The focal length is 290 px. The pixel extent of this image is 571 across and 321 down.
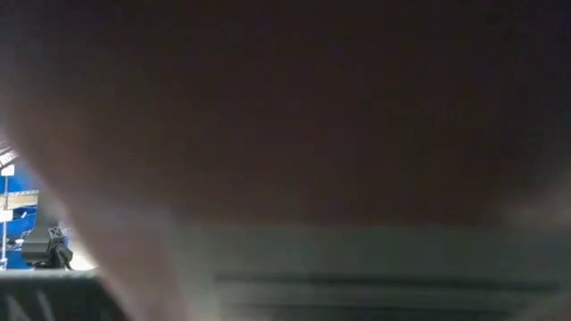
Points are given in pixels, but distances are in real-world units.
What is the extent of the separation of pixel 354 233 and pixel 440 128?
21 mm

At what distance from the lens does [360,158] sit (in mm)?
43

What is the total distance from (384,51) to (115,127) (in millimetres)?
40

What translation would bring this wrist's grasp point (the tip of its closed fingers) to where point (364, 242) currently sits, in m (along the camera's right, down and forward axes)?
(0.002, -0.005, -0.062)

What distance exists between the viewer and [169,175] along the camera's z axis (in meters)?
0.045

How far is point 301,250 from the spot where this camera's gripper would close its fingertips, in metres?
0.061

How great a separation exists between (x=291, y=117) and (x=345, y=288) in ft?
0.106

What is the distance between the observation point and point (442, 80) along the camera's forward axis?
0.127 feet

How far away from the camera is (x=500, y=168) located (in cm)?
4.2

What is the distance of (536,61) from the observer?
3.7 centimetres

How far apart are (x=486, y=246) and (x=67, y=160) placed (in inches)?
2.73

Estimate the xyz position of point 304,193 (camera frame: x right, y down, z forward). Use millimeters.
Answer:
(3, 5, 45)

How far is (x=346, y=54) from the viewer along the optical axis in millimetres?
38

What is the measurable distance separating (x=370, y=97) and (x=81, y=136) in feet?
0.143

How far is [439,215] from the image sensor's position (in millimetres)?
45

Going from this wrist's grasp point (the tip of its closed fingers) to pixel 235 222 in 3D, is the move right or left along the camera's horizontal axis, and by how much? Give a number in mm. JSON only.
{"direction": "left", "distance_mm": 19}

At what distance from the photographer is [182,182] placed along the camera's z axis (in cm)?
4.5

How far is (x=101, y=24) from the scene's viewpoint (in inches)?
1.52

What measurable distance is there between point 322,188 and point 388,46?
2.2cm

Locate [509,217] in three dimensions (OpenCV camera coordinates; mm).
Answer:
(35, 9, 44)

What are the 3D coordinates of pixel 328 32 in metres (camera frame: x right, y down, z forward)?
(0.005, -0.017, 0.038)
